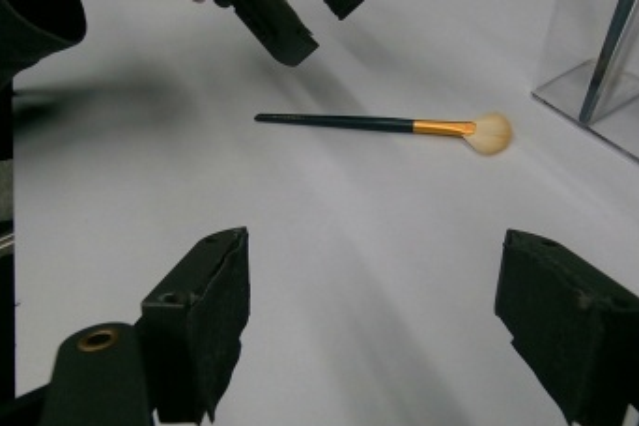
For the soft yellow bristle tuft, the width is two centimetres.
